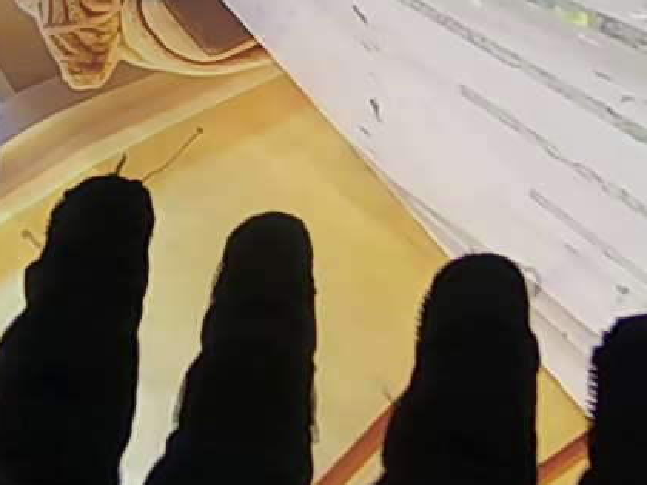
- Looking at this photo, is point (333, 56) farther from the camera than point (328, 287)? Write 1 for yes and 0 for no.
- 0
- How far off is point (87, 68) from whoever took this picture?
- Depth: 62.9 centimetres.
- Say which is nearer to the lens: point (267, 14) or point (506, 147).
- The closer one is point (506, 147).
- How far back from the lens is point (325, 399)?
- Point (325, 399) sits about 55.1 centimetres away.
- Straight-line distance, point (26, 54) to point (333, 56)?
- roughly 28.4 centimetres
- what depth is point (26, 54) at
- Estimated at 63.5 centimetres.
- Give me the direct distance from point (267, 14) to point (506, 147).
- 24.6 centimetres or so.
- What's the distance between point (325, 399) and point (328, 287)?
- Straight line: 7.4 centimetres.
